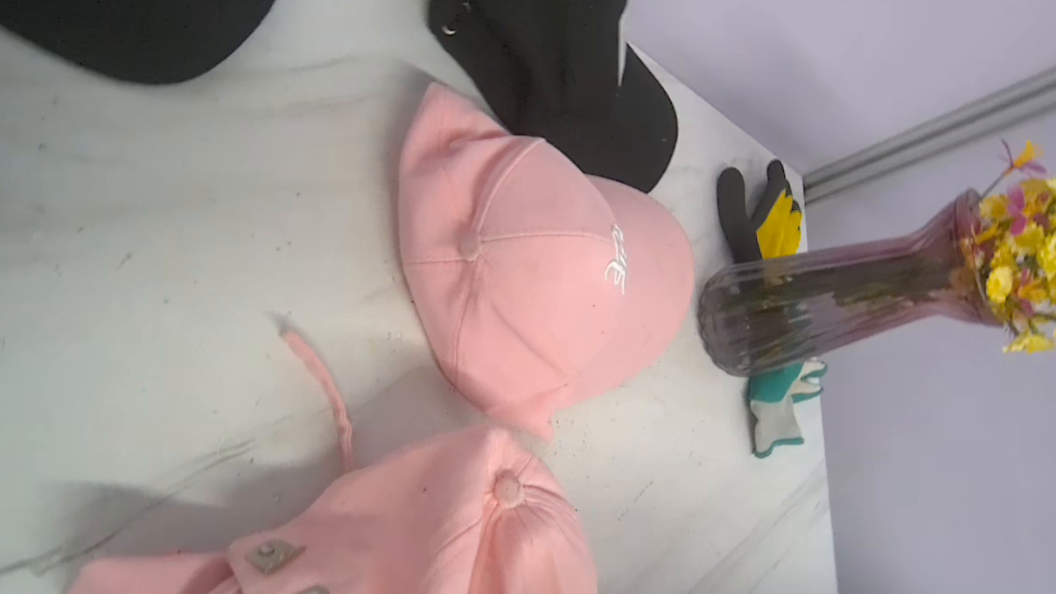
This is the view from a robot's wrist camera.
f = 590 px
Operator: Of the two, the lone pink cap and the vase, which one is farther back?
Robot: the vase
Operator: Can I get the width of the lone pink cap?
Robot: 15.3 centimetres
